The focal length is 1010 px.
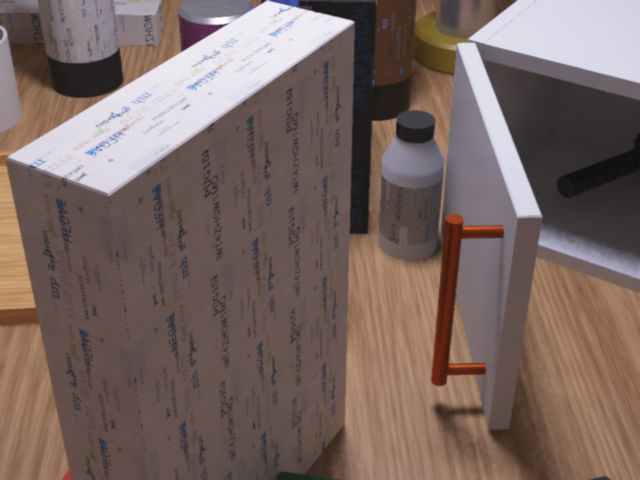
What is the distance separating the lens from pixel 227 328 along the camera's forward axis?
48.8 centimetres

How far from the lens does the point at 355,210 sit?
839 millimetres

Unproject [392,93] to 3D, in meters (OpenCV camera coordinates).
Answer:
(0.072, -0.146, 1.002)

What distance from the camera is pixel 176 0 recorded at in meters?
1.274

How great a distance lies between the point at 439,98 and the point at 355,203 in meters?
0.269

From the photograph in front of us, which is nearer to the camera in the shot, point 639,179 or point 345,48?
point 345,48

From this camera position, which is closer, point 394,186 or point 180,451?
point 180,451

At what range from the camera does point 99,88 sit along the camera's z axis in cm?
105.5

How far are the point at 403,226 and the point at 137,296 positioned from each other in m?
0.419

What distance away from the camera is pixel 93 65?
1.038m

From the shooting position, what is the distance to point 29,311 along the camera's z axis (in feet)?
2.463

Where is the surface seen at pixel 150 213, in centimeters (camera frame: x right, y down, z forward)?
(-6.8, -1.1, 40.2)

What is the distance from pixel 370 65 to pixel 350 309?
186 millimetres

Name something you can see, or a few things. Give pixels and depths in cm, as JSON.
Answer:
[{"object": "bolt", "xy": [600, 172], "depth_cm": 85.3}]

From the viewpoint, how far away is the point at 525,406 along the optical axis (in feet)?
2.252

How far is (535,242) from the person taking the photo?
1.895ft

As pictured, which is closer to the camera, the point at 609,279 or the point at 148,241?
the point at 148,241

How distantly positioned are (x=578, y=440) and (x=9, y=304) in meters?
0.421
